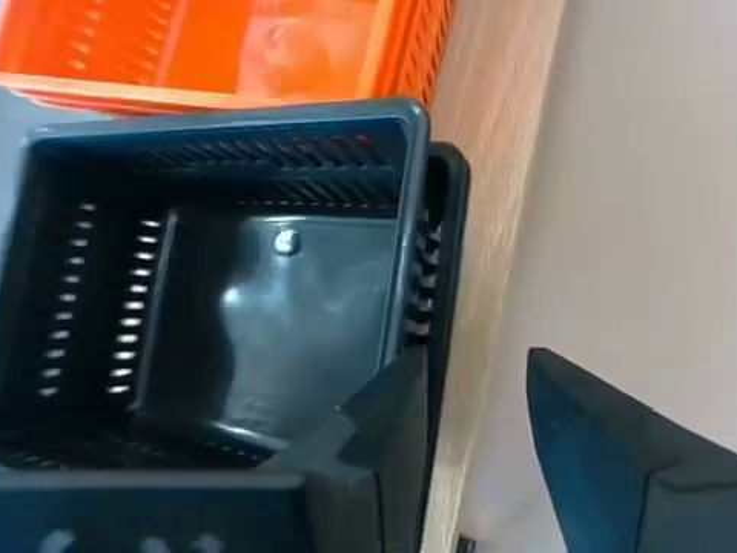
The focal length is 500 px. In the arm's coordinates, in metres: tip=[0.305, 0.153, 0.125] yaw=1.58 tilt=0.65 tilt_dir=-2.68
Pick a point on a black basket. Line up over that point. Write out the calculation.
Black basket: at (140, 377)
Spot straight below the gripper: (545, 382)
Gap right in the image ≈ -0.200 m
Gap up in the image ≈ 0.005 m
Image right, in the arm's axes = (cos(yaw), sin(yaw)) = (cos(1.58), sin(1.58)) = (-0.009, 1.000)
Image up, in the arm's axes = (-sin(yaw), cos(yaw)) = (-1.000, -0.009)
Move = gap right · image right + gap up · image up = -0.200 · (-0.009, 1.000) + 0.005 · (-1.000, -0.009) = (-0.003, -0.200) m
Goal = tip + move = (0.305, 0.153) + (-0.003, -0.200) = (0.302, -0.047) m
Length of the move = √((-0.003)² + (-0.200)²) = 0.200 m
Lined up to begin with (within 0.02 m)? 0.200 ≥ 0.02, so no
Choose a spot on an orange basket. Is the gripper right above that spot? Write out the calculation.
Orange basket: at (269, 37)
Spot straight below the gripper: (545, 382)
Gap right in the image ≈ -0.139 m
Gap up in the image ≈ 0.193 m
Image right, in the arm's axes = (cos(yaw), sin(yaw)) = (cos(1.58), sin(1.58)) = (-0.009, 1.000)
Image up, in the arm's axes = (-sin(yaw), cos(yaw)) = (-1.000, -0.009)
Move = gap right · image right + gap up · image up = -0.139 · (-0.009, 1.000) + 0.193 · (-1.000, -0.009) = (-0.192, -0.141) m
Goal = tip + move = (0.305, 0.153) + (-0.192, -0.141) = (0.113, 0.012) m
Length of the move = √((-0.192)² + (-0.141)²) = 0.238 m
Lined up (within 0.02 m)? 0.238 ≥ 0.02, so no
